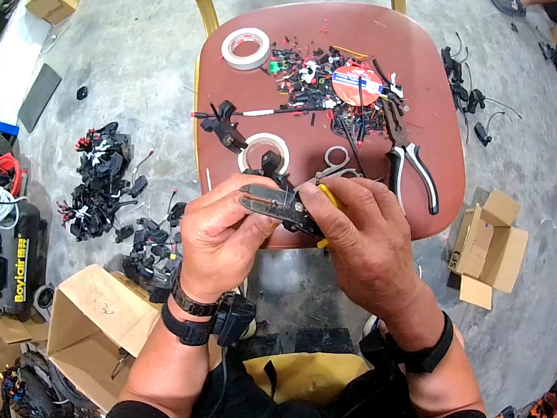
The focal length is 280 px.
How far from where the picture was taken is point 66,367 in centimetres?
58.1

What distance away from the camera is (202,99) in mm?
375

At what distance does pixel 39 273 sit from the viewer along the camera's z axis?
885 mm

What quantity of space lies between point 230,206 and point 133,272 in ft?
2.539

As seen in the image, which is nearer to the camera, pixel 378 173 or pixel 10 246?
pixel 378 173

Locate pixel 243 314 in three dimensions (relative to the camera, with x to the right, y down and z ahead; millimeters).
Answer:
(-36, 117, 292)

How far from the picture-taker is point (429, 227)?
1.096 feet

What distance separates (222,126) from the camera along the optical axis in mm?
318

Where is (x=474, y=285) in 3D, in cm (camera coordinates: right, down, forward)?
(58.7, 22.3, 65.1)

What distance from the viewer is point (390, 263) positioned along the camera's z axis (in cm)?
21.6

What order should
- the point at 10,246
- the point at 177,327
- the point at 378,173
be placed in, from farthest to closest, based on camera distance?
the point at 10,246
the point at 378,173
the point at 177,327

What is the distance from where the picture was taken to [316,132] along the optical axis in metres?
0.347

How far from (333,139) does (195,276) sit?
0.770 ft

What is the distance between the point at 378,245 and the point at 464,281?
64.7cm

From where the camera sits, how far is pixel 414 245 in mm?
769

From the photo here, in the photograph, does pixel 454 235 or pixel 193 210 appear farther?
pixel 454 235

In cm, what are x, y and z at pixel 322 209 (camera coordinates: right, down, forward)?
(3.6, 0.1, 22.2)

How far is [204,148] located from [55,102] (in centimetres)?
116.8

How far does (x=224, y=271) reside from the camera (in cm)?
23.2

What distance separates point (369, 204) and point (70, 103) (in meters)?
1.274

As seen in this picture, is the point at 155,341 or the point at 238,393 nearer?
the point at 155,341

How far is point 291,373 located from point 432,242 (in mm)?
560

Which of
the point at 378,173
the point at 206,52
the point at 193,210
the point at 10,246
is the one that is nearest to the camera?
the point at 193,210
